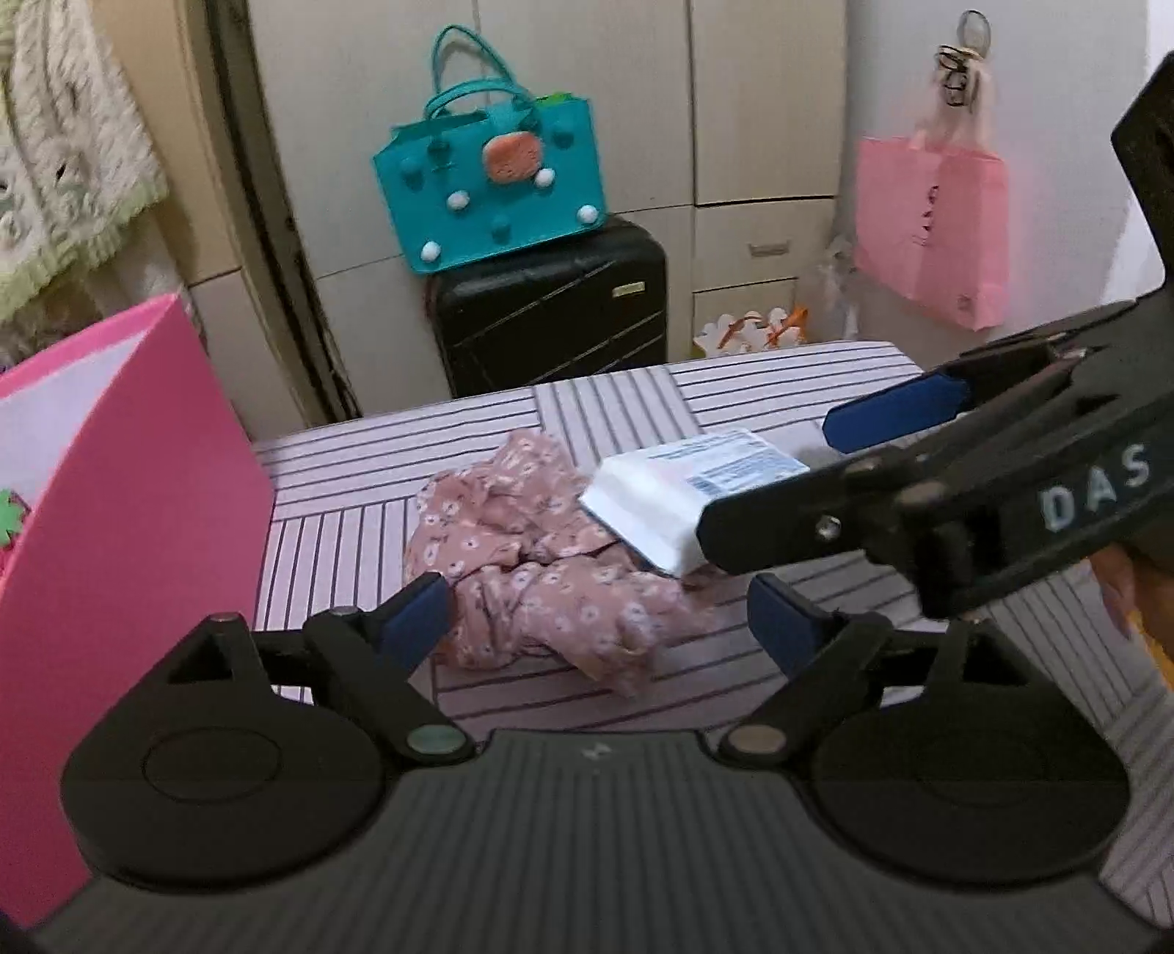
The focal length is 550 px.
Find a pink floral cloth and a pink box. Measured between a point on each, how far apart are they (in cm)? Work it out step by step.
Pink floral cloth: at (540, 577), depth: about 16.2 cm
Pink box: at (128, 455), depth: about 12.2 cm
Offset in the image plane: about 13.0 cm
Depth offset = 16.2 - 12.2 = 4.0 cm
Distance = sqrt(offset in the image plane^2 + depth offset^2) = sqrt(13.0^2 + 4.0^2) = 13.6 cm
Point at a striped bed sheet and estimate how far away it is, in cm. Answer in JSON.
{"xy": [348, 481], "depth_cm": 24.1}
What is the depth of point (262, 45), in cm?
54.4
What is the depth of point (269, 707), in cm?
6.0
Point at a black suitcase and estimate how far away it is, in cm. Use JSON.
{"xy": [577, 306], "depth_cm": 76.8}
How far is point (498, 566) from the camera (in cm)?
16.6
